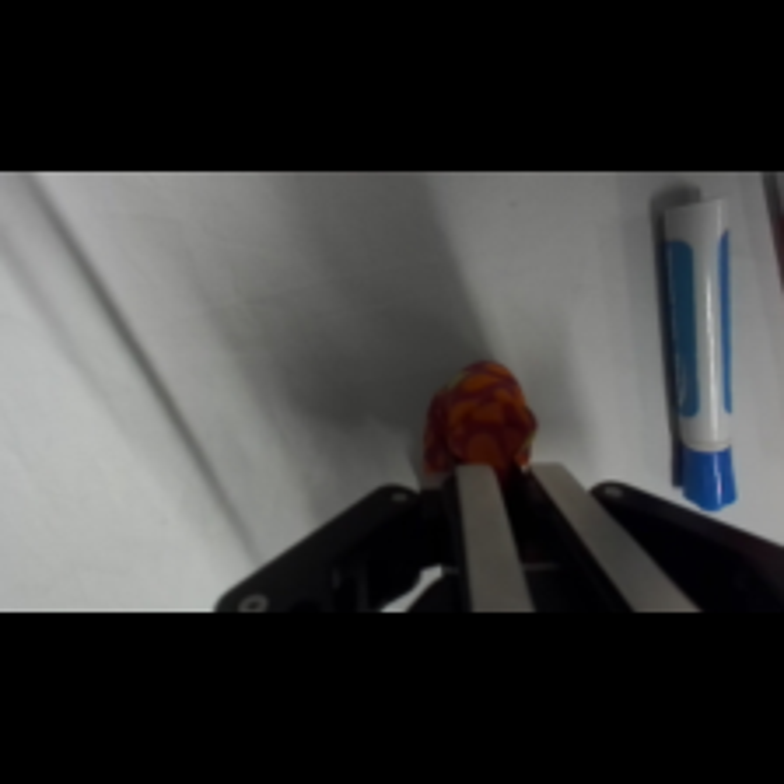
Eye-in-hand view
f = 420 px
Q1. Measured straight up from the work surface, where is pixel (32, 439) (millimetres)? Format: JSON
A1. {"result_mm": 0}

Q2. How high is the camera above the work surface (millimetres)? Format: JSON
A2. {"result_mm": 165}

